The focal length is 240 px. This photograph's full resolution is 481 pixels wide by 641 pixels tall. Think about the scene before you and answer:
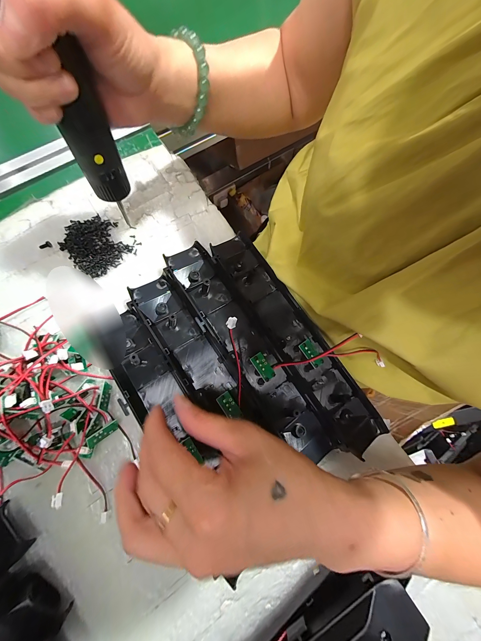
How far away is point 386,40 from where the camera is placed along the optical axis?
12.3 cm

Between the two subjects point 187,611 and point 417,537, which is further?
point 187,611

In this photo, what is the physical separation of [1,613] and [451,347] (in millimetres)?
378

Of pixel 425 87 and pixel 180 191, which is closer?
pixel 425 87

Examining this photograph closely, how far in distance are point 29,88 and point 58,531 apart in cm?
35.3

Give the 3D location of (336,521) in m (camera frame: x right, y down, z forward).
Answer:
(0.052, 0.108, 0.130)

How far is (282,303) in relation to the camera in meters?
0.292

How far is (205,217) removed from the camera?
0.312 m

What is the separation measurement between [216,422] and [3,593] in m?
0.239

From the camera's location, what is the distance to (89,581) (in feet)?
0.741

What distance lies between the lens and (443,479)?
19.4 cm

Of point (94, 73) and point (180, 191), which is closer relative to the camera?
point (94, 73)

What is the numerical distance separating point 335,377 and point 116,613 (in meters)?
0.306

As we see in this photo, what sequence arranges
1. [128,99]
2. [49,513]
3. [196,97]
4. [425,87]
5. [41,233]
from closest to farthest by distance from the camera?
[425,87] < [128,99] < [196,97] < [49,513] < [41,233]

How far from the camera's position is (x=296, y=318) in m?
0.289

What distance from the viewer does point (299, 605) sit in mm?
213

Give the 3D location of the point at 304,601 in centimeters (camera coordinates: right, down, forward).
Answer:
(5.7, 24.9, 21.4)

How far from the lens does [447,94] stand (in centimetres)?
11.0

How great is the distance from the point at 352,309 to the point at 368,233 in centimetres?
5.0

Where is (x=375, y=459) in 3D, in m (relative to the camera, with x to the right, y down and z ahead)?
(0.153, 0.157, 0.274)

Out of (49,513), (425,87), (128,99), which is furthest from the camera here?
(49,513)

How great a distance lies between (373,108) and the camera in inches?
5.21

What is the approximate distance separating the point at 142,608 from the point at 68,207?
433 millimetres
